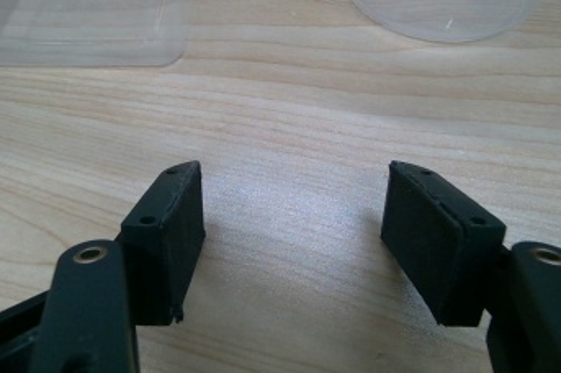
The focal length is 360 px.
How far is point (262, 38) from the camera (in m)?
0.150
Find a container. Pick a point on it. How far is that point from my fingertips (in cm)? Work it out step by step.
Where the fingertips would meet: pixel (292, 197), depth ≈ 11.2 cm
Container: pixel (439, 10), depth ≈ 15.7 cm
Ahead = object depth − fingertip depth = 15.7 − 11.2 = 4.5 cm
Right of the fingertips ≈ 6.9 cm
Down from the fingertips ≈ -8.0 cm
Straight-line distance = √(ahead² + right² + down²) = √(4.5² + 6.9² + (-8.0)²) = 11.5 cm
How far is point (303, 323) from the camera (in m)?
0.096
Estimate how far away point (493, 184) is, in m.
0.115
